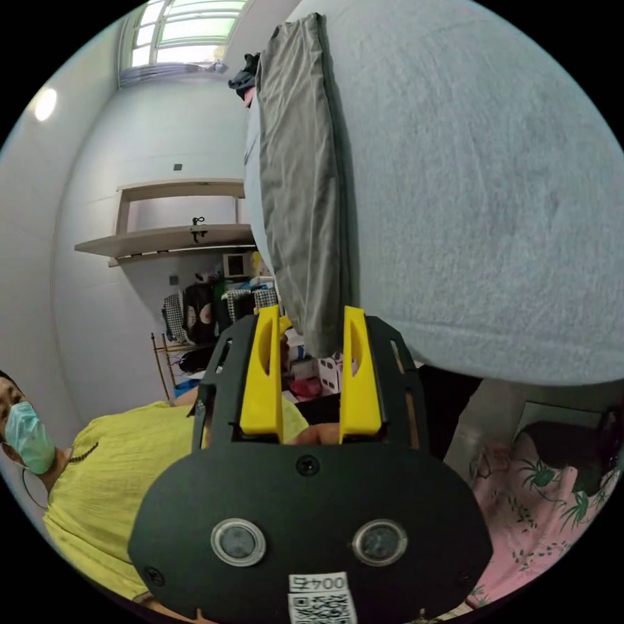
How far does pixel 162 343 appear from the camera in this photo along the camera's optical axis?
2.629 m

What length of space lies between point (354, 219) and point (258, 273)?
263.2 cm

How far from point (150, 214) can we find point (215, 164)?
168.1 centimetres

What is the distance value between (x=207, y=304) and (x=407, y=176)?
2.729 metres

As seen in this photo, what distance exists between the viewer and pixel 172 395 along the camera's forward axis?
262.9cm

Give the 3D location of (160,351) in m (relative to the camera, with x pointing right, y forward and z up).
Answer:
(-2.511, 2.611, -0.645)

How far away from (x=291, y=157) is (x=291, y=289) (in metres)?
0.345

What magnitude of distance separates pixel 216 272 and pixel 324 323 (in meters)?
2.892

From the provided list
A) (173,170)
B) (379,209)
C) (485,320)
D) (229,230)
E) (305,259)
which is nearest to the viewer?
(485,320)

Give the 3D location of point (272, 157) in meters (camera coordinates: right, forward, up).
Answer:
(-0.127, 0.497, 0.491)

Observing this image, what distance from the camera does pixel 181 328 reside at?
2411 millimetres

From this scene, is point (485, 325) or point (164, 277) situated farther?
point (164, 277)

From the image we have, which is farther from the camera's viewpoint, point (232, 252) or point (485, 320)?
point (232, 252)

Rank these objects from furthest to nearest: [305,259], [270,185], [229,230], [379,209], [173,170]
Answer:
[173,170] → [229,230] → [270,185] → [305,259] → [379,209]

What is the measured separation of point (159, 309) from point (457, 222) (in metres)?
3.656

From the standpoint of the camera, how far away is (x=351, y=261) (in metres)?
0.288

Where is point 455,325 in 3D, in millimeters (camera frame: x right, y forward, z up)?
(143, 162, -12)

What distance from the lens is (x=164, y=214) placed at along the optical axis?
9.924ft

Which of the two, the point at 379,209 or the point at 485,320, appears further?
the point at 379,209

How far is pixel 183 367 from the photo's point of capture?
7.931 ft

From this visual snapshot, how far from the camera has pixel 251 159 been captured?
0.784 metres

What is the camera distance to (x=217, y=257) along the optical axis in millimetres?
2933

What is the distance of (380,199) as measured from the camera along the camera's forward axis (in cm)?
22.1
